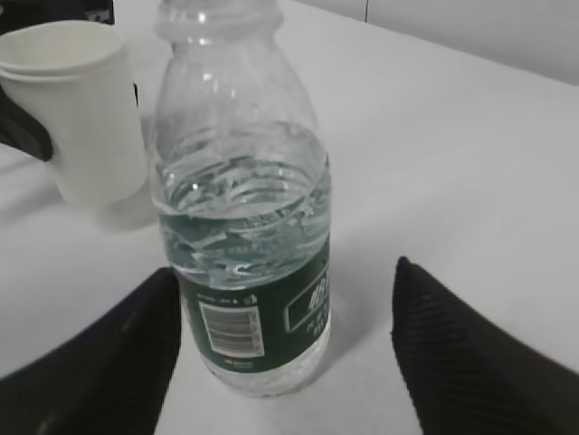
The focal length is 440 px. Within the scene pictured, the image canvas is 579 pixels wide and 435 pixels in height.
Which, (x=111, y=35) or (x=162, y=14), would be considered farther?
(x=162, y=14)

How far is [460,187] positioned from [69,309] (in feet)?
0.845

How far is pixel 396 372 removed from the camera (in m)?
0.203

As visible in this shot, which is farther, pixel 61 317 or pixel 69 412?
pixel 61 317

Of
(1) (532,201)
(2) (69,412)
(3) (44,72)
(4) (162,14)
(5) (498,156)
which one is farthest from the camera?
(4) (162,14)

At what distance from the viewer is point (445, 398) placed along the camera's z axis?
0.088 meters

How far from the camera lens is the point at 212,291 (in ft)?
0.485

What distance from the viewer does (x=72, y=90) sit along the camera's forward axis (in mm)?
226

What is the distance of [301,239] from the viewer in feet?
0.493

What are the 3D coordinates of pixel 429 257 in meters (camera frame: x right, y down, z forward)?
(0.080, 0.033, 0.260)

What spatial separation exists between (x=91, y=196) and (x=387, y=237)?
0.598ft

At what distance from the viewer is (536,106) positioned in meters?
0.399

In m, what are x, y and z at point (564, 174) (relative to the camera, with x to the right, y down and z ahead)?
(0.194, -0.019, 0.318)

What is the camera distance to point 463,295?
0.237m

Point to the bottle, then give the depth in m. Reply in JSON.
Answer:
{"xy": [244, 236], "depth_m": 0.140}

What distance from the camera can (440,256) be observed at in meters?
0.260

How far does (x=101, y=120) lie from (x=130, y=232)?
0.078 meters

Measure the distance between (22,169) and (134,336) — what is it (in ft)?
1.067
